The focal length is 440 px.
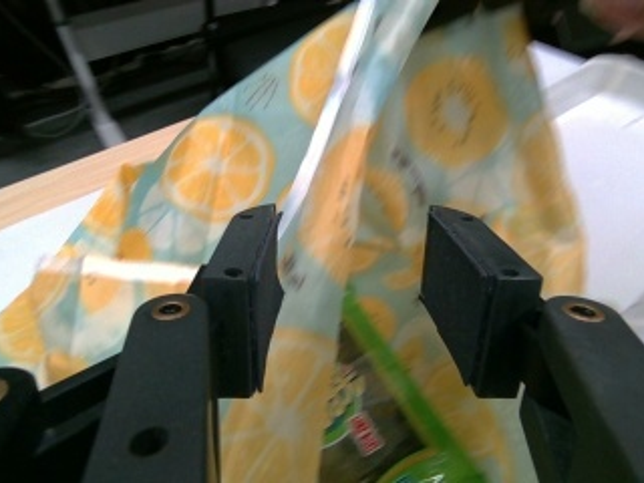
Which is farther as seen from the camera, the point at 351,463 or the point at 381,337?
the point at 381,337

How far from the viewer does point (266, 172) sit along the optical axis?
0.185m

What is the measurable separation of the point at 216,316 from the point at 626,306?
318 millimetres

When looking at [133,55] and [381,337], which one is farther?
[133,55]

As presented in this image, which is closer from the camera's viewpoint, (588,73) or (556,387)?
(556,387)

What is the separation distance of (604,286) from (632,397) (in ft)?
0.986

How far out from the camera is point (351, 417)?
23.1 centimetres

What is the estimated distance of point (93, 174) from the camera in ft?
1.456

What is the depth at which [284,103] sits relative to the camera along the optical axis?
7.42 inches

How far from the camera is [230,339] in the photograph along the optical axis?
8.0cm

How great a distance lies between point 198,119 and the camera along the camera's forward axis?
0.198 m

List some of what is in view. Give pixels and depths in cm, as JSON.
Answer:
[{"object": "bag", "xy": [218, 168], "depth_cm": 18.9}]

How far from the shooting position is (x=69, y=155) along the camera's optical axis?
153.6cm

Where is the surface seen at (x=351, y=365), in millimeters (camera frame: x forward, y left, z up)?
(253, -17, -72)

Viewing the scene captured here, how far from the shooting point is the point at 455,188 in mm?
209

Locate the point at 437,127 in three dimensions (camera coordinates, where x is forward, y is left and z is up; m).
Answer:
(0.202, -0.053, 0.053)

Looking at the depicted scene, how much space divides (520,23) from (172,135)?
1.334 ft

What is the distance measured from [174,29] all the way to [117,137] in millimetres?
447
